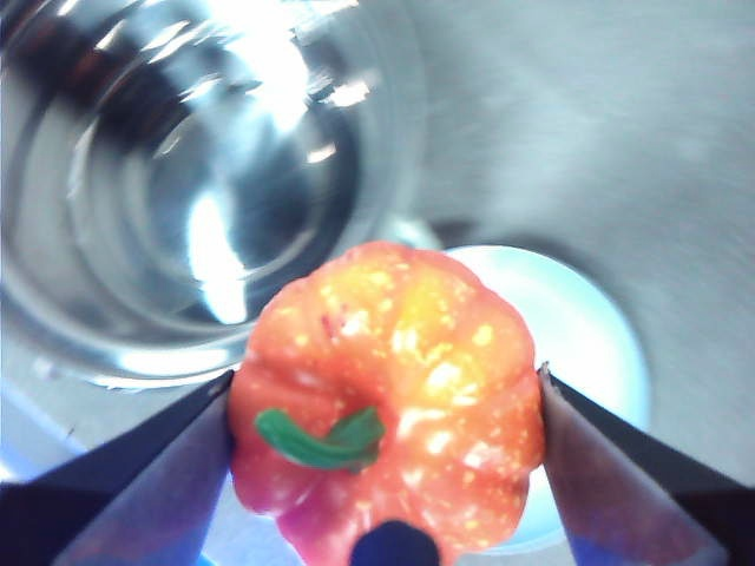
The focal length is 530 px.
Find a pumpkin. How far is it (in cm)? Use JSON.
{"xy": [389, 401], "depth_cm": 11.0}
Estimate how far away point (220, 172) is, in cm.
37.5
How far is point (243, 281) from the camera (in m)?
0.36
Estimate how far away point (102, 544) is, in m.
0.07
